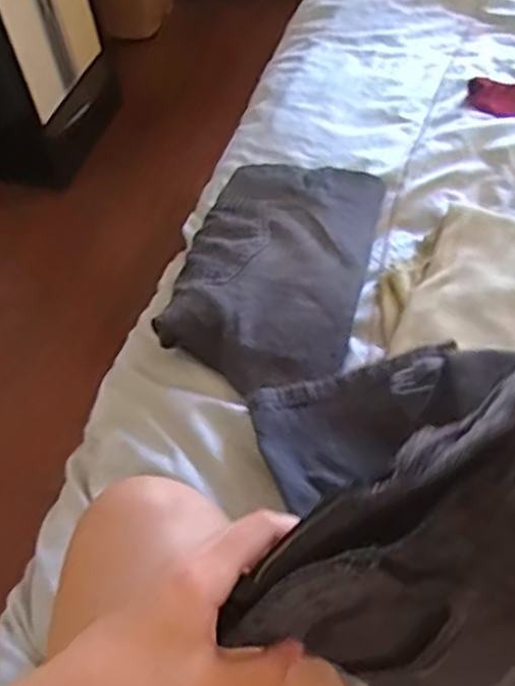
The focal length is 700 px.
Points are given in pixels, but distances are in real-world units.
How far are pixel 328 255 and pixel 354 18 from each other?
525 mm

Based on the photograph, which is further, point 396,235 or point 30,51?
point 30,51

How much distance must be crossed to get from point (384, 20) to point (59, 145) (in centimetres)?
83.8

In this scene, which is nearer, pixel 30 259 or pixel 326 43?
pixel 326 43

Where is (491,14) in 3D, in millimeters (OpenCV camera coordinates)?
(345, -484, 1030)

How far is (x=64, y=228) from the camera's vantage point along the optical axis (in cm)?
155.2

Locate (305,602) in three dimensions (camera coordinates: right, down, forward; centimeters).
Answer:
(2.2, 11.7, 31.7)

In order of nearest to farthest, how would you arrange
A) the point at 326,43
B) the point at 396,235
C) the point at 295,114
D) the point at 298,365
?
1. the point at 298,365
2. the point at 396,235
3. the point at 295,114
4. the point at 326,43

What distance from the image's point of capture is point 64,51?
1.502 metres

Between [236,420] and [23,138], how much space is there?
3.711ft

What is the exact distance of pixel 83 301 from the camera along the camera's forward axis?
56.43 inches

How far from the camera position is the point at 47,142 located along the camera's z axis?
1560 millimetres

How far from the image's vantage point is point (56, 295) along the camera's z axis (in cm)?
143.5

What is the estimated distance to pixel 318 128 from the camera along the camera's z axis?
2.871 feet

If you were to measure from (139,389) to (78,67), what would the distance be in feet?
3.613

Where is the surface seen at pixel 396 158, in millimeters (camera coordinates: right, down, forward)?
(166, -221, 838)

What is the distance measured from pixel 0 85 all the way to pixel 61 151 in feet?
0.666

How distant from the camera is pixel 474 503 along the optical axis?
0.237 m

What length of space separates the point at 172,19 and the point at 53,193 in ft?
2.392

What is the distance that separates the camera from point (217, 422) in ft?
2.065

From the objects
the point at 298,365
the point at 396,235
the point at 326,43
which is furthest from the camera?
the point at 326,43

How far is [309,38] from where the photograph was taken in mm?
1041
